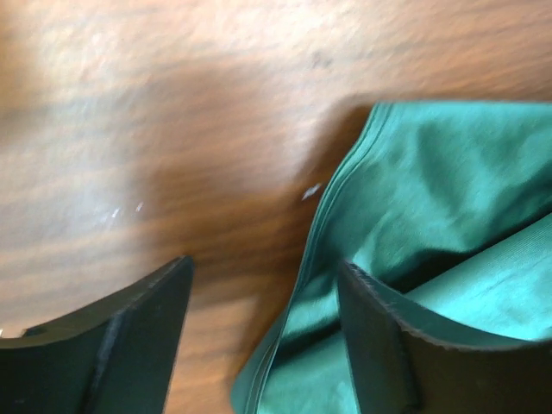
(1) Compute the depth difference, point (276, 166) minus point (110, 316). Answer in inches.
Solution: approx. 2.5 in
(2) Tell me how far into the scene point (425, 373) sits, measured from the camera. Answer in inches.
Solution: approx. 2.4 in
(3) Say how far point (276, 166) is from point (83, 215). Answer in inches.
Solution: approx. 3.2 in
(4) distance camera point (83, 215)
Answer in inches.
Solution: approx. 5.3 in
